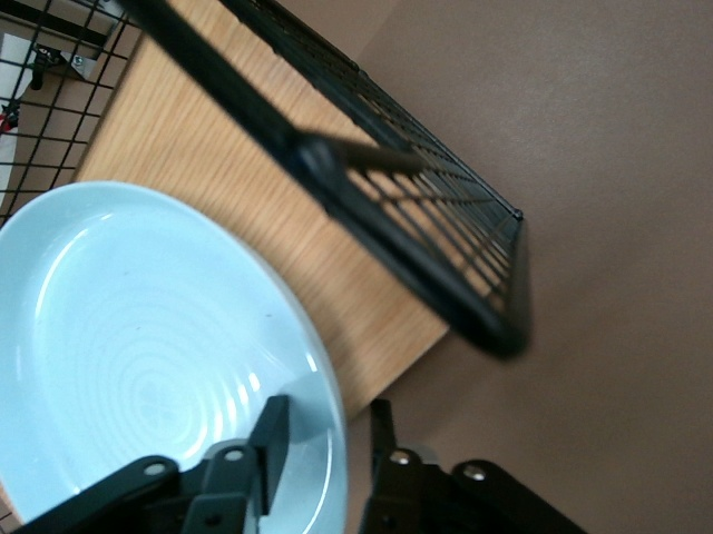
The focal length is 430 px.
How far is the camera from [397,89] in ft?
0.941

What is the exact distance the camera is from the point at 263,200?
18.9cm

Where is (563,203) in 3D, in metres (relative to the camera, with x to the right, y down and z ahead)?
(0.124, -0.040, 0.261)

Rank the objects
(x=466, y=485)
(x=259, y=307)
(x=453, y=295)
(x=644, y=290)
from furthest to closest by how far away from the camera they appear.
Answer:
1. (x=644, y=290)
2. (x=259, y=307)
3. (x=466, y=485)
4. (x=453, y=295)

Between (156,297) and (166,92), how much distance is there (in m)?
0.095

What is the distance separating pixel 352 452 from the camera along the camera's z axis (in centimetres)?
34.5

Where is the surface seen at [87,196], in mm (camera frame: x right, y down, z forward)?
(-117, -31, 185)

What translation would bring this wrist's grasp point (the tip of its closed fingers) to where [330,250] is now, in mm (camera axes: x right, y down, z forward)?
(-1, -67, 18)

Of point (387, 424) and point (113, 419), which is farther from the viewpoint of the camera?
point (113, 419)

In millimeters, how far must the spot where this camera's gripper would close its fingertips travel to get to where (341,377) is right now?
30

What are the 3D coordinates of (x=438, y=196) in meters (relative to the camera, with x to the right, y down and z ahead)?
(0.028, -0.025, 0.151)

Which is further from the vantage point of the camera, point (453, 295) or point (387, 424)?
point (387, 424)

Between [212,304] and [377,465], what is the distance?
9.9 centimetres

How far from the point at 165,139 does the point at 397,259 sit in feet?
0.553

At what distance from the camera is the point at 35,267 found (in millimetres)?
212

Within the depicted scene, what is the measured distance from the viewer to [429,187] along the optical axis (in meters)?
0.154

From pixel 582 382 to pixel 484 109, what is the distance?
0.184m

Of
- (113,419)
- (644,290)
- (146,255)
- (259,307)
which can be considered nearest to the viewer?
(259,307)

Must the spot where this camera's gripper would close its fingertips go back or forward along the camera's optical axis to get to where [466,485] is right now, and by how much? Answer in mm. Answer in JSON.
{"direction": "back", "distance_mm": 60}

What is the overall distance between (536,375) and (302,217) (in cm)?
19.6

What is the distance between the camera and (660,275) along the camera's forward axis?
0.815 ft

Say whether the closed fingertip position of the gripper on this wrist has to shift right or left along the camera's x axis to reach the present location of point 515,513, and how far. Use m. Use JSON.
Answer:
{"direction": "right", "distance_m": 0.045}

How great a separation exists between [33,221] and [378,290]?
159mm

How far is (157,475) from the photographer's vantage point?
0.106 metres

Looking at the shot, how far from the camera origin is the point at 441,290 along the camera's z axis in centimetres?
8.0

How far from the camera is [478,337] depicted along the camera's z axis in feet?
0.263
